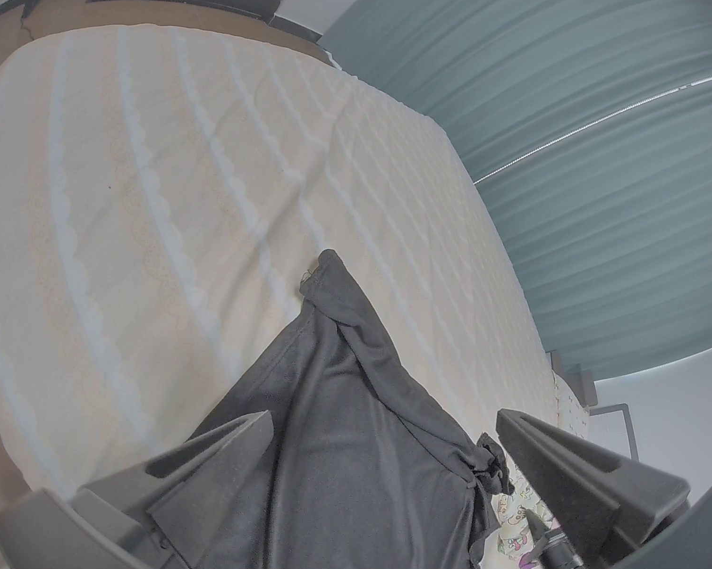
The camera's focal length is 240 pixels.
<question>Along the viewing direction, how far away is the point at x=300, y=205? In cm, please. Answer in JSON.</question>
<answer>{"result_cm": 27.0}</answer>
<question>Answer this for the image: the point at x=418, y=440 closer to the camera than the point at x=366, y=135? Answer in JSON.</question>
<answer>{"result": true}</answer>
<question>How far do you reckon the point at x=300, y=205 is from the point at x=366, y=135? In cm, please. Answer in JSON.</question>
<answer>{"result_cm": 28.6}</answer>
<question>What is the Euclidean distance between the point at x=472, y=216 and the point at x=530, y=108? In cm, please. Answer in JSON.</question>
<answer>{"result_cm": 94.7}</answer>
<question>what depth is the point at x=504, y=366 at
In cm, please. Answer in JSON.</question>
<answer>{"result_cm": 55.5}</answer>
